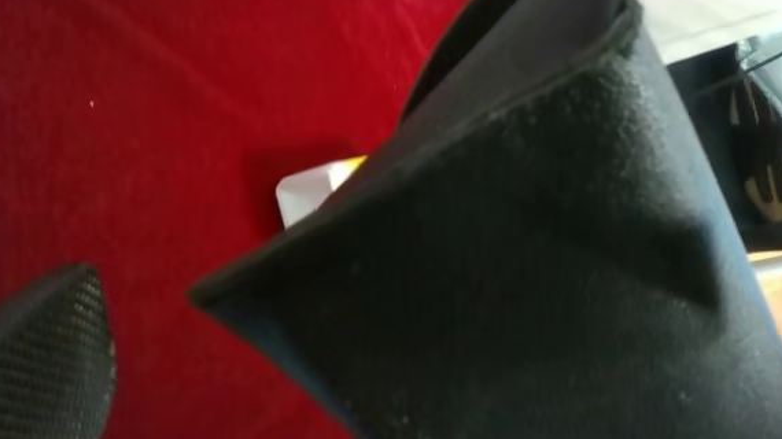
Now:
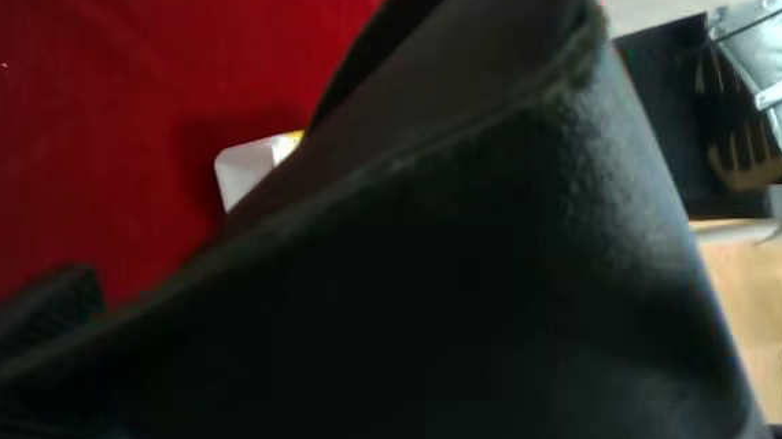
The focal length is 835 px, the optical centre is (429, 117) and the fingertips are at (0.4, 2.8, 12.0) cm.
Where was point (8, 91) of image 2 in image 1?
[95, 126]
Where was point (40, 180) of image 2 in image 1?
[125, 206]
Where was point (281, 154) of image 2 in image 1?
[337, 177]
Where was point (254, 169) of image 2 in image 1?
[311, 193]
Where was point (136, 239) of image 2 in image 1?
[209, 259]
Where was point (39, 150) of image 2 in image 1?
[123, 179]
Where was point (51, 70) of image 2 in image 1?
[131, 107]
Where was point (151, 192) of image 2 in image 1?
[221, 216]
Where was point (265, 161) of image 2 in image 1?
[322, 184]
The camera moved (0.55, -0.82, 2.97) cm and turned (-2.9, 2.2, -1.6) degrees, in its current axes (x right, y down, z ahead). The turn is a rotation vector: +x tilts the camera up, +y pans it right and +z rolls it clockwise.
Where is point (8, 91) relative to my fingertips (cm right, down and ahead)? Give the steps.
In image 1: (95, 126)
Lens distortion: small
Without the rotation = (95, 126) rotated by (2.9, -2.2, 1.6) degrees = (57, 74)
Shift in x = 57 - 8 = 49 px
Pixels from centre = 57 - 429 = -372 px
Depth = (focal length · move right - pixels from centre · move ahead) / shift = (835 · 0.55 - (-372) · 2.97) / 49 = (459.25 - (-1104.84)) / 49 = 1564.09 / 49 = 31.9 cm
Right of the camera ≈ -15.8 cm
Down from the camera ≈ -1.0 cm
From the fingertips = (right, down, depth) - fingertips = (-15.8, -1.0, 31.9) - (0.4, 2.8, 12.0) = (-16.2, -3.8, 19.9) cm
Between the fingers? no
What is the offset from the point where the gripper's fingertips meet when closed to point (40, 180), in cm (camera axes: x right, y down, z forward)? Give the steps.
In image 1: (125, 206)
Lens distortion: small
Without the rotation = (125, 206) rotated by (2.9, -2.2, 1.6) degrees = (88, 155)
Shift in x = 88 - 40 = 48 px
Pixels from centre = 88 - 429 = -341 px
Depth = (focal length · move right - pixels from centre · move ahead) / shift = (835 · 0.55 - (-341) · 2.97) / 48 = (459.25 - (-1012.77)) / 48 = 1472.02 / 48 = 30.7 cm
Right of the camera ≈ -14.1 cm
Down from the camera ≈ 2.3 cm
From the fingertips = (right, down, depth) - fingertips = (-14.1, 2.3, 30.7) - (0.4, 2.8, 12.0) = (-14.5, -0.5, 18.7) cm
Between the fingers? no
